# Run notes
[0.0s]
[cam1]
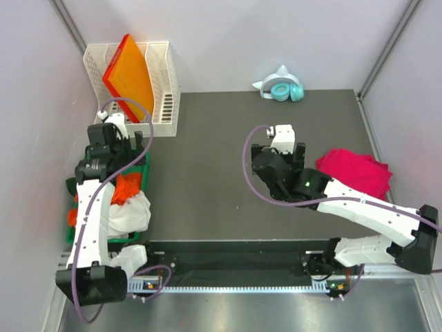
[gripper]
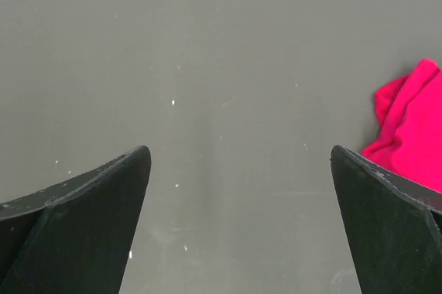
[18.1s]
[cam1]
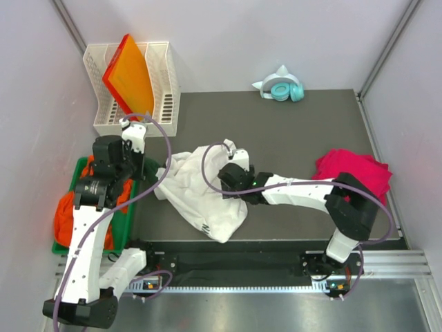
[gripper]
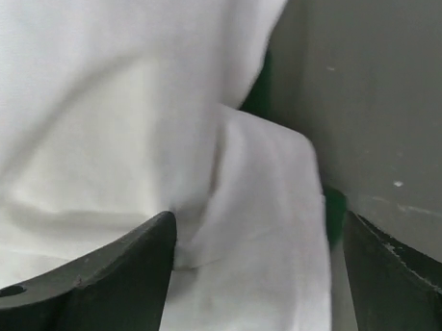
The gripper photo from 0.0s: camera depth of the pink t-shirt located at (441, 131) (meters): 0.361
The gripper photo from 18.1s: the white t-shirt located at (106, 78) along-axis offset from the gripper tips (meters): 0.037
